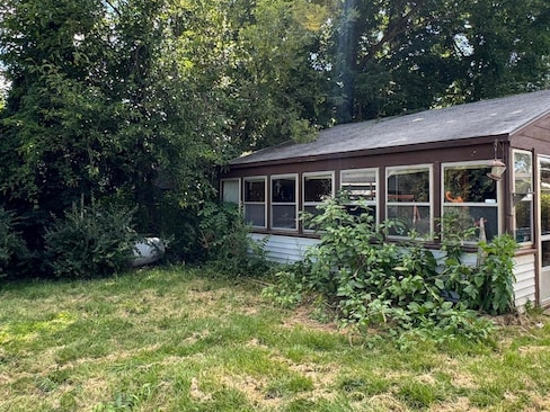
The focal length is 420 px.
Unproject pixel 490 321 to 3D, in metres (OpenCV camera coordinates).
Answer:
(2.40, 1.28, 4.70)

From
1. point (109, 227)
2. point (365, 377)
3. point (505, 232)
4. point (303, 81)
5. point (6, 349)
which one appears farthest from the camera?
point (303, 81)

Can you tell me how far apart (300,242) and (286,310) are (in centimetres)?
247

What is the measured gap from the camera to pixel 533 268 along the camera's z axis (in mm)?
5677

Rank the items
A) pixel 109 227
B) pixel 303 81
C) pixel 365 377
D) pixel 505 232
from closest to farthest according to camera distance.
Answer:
pixel 365 377, pixel 505 232, pixel 109 227, pixel 303 81

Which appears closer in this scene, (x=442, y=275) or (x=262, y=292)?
(x=442, y=275)

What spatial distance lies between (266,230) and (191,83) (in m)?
3.66

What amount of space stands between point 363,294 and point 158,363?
274 cm

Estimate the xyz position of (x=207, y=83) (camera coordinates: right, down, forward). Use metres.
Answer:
(-1.59, -2.91, 9.80)

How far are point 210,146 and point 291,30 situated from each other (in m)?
4.43

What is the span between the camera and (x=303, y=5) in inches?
473

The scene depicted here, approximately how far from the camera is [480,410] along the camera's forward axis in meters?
3.09

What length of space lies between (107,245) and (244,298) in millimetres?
3292

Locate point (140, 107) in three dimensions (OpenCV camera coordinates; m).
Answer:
(-2.92, -2.14, 8.98)

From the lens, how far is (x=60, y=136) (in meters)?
8.11

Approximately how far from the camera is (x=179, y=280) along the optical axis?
25.7ft

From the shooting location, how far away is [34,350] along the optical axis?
4.37 meters

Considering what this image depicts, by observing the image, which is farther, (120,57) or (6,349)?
(120,57)

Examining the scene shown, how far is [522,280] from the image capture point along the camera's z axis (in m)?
5.47

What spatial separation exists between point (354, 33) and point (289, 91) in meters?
4.20

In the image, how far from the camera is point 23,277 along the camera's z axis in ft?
27.2

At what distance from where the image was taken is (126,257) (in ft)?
28.0

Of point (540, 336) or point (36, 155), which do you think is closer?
point (540, 336)
